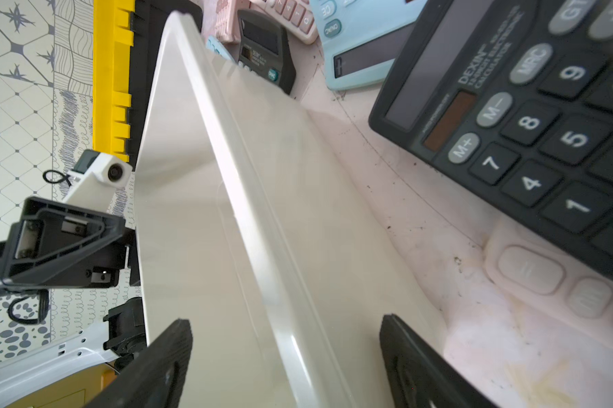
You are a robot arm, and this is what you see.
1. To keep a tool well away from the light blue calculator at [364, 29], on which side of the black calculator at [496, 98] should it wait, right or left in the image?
right
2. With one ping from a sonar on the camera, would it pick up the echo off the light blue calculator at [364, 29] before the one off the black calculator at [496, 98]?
no
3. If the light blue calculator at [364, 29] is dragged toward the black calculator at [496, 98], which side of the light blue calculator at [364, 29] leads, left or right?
right
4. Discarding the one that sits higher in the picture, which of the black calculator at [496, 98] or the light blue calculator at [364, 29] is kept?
the black calculator
